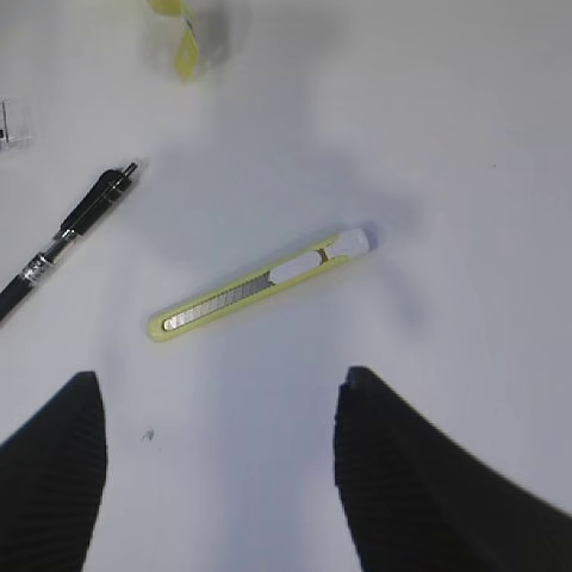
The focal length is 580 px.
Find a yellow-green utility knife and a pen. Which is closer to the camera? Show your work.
Yellow-green utility knife: at (347, 244), depth ≈ 29.5 cm
Pen: at (112, 184), depth ≈ 32.8 cm
Compare the depths: 29.5 < 32.8
Closer to the camera: yellow-green utility knife
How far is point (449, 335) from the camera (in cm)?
29.2
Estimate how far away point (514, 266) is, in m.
0.287
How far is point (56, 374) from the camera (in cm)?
33.8
